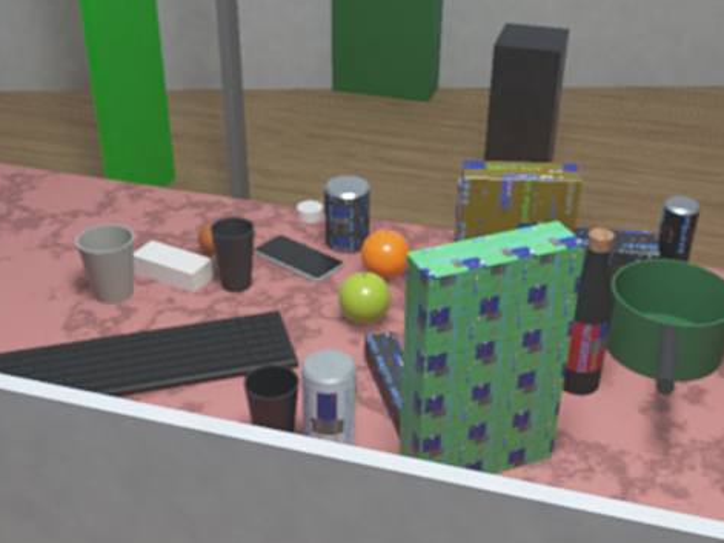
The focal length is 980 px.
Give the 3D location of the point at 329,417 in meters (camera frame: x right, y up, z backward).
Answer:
(-0.039, -0.175, -1.165)

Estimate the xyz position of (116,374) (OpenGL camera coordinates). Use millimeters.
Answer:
(-331, -139, -1313)

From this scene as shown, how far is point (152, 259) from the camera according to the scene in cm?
153.6

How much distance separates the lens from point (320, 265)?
1.573 meters

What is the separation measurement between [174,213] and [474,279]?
0.861 meters

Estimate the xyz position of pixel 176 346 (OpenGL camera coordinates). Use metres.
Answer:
(-0.262, -0.106, -1.373)

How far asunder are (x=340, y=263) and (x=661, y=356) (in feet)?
1.845

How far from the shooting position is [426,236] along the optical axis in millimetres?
1672

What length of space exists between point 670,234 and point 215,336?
2.302 ft

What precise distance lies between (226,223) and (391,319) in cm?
29.4

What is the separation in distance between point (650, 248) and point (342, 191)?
1.597ft

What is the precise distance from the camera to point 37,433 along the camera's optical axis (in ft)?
3.487

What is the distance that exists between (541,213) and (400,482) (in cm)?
61.4

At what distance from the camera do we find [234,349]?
1.363 meters

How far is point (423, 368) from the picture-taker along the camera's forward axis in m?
1.046

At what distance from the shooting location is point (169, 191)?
180.6 centimetres

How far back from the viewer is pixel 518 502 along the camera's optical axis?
0.915m

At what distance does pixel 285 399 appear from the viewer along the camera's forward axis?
3.803 ft
